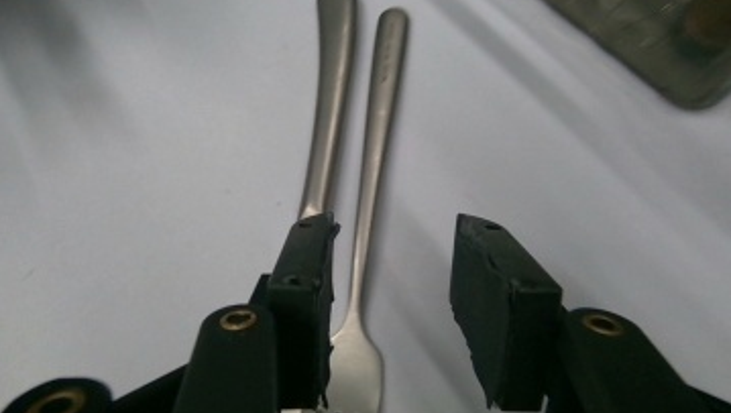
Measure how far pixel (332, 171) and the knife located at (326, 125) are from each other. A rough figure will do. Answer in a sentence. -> The distance is about 2 centimeters.
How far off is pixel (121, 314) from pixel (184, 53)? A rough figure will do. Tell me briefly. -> Just about 12 centimeters.
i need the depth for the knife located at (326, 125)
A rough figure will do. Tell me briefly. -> Depth: 17 centimeters.
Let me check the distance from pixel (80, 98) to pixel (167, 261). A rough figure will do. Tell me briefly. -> roughly 10 centimeters
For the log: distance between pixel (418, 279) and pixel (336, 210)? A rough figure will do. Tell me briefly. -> Somewhere around 4 centimeters.
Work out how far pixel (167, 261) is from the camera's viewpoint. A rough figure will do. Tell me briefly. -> About 17 centimeters.
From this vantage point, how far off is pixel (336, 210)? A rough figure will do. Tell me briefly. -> Maybe 16 centimeters.
